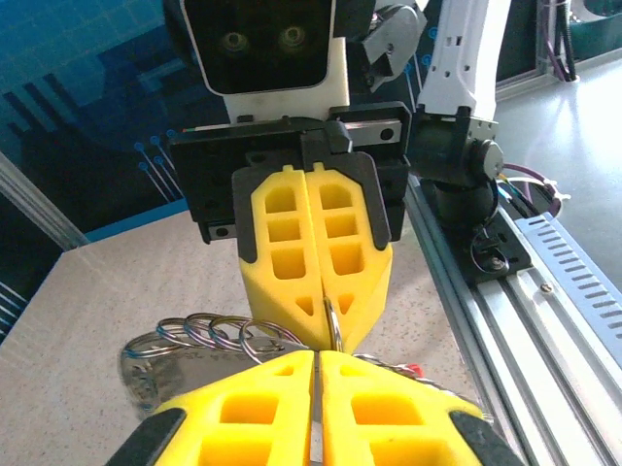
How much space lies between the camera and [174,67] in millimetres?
641

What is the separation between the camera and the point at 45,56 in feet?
2.031

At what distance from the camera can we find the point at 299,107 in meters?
0.160

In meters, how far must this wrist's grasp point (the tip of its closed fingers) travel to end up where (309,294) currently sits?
0.027

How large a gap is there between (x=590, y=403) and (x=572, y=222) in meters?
0.203

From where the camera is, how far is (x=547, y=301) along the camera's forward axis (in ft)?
1.173

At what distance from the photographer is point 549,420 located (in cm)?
29.0

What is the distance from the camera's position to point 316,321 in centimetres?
11.1

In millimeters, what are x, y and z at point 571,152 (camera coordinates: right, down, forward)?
(342, -104, 491)

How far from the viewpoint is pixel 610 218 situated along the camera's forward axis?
40.0 cm

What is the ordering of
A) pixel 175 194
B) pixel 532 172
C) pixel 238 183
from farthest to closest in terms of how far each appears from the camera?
pixel 175 194, pixel 532 172, pixel 238 183

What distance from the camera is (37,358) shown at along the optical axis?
0.572 metres

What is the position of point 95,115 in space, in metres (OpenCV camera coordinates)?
(-0.394, -0.215, 0.687)

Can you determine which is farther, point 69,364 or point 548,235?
point 69,364

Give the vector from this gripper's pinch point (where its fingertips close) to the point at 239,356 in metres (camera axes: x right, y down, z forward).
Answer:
(-0.022, 0.002, 0.017)

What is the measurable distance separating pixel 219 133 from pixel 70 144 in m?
0.726

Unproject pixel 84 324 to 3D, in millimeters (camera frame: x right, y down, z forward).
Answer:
(-359, 146, 593)

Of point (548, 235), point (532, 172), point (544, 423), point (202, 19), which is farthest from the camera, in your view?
point (532, 172)

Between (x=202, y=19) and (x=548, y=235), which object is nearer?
(x=202, y=19)

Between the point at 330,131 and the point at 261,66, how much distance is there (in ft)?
0.116

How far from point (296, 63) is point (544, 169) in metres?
0.477

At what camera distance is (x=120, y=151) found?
73.6cm

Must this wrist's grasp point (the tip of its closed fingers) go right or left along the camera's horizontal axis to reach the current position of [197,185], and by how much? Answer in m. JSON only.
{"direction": "left", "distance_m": 0.048}

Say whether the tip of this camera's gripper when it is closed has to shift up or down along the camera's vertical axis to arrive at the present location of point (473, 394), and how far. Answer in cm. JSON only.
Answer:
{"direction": "down", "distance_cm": 10.5}

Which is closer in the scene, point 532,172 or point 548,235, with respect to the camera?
point 548,235

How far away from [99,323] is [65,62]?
436 millimetres

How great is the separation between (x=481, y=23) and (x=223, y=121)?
0.490 meters
